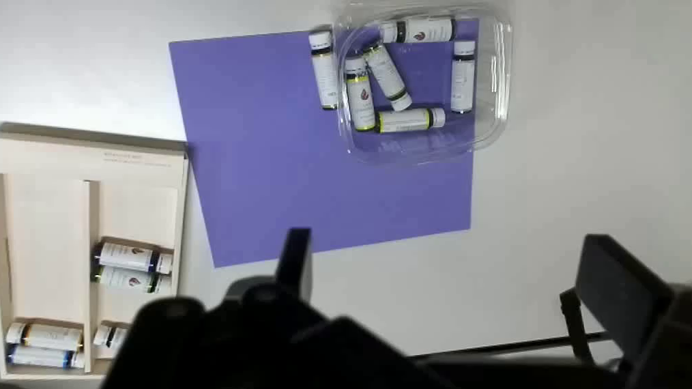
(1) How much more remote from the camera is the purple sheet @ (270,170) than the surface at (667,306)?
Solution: about 0.448 m
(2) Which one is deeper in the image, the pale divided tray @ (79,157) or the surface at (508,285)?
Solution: the surface at (508,285)
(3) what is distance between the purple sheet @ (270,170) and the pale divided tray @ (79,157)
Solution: about 0.191 m
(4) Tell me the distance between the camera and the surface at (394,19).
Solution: about 0.512 m
